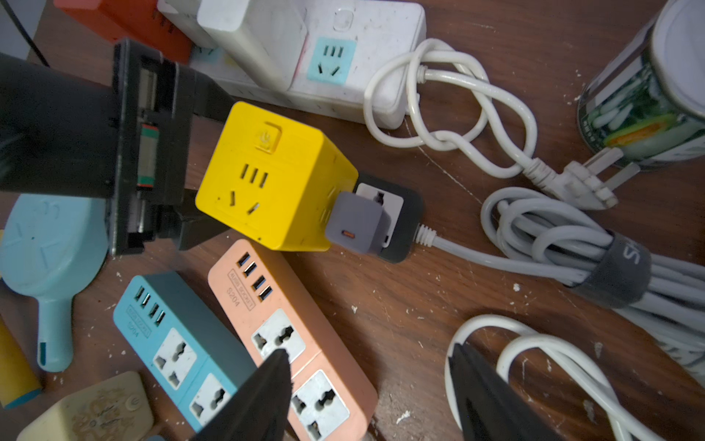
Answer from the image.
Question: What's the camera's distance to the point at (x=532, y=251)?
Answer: Approximately 15.1cm

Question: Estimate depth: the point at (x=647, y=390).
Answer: Approximately 15.1cm

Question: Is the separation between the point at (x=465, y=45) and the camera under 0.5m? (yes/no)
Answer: Yes

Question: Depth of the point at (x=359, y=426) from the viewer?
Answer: Approximately 16.0cm

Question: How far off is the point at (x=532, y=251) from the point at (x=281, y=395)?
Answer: Approximately 15.4cm

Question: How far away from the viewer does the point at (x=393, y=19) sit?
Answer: Approximately 18.5cm

